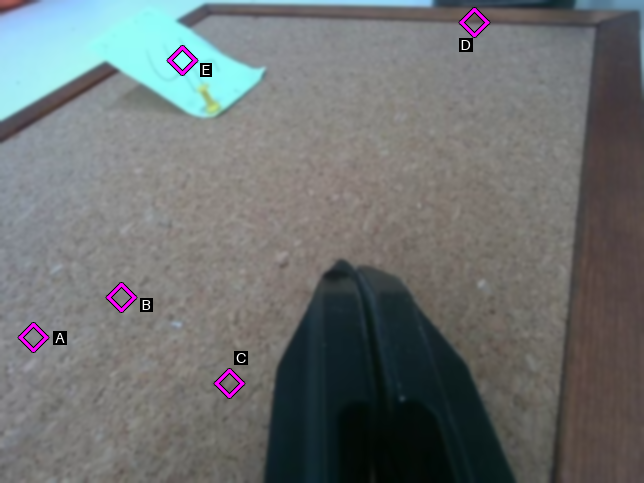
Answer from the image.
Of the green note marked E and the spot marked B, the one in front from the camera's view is the spot marked B.
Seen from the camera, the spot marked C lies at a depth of 10 centimetres.
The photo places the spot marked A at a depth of 11 centimetres.
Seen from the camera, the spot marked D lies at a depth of 23 centimetres.
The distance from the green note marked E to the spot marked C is 18 centimetres.
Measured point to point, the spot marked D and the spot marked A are 26 centimetres apart.
